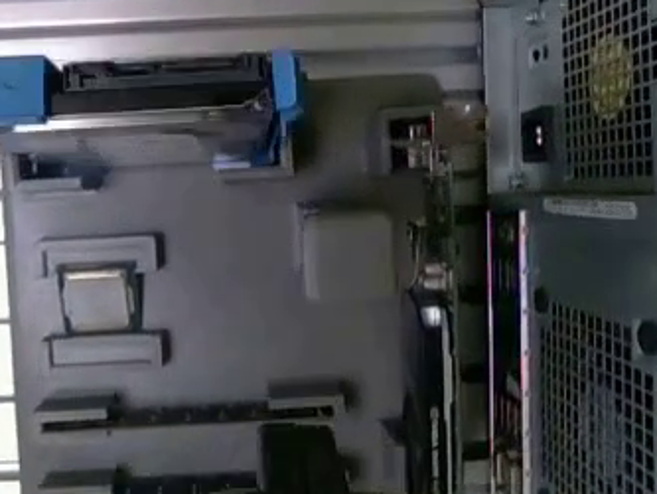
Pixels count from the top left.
Relative to the camera, the point at (2, 95) sits at a depth of 21.4 cm.
The z-distance from the camera to the point at (579, 95) is 31.7 cm.
The camera sees the point at (184, 196) at a depth of 36.9 cm.
The point at (628, 358) lies at roughly 26.3 cm from the camera.
Of the point at (99, 91) and the point at (444, 315), the lower depth value goes to the point at (99, 91).
The camera is separated from the point at (590, 477) by 29.2 cm.
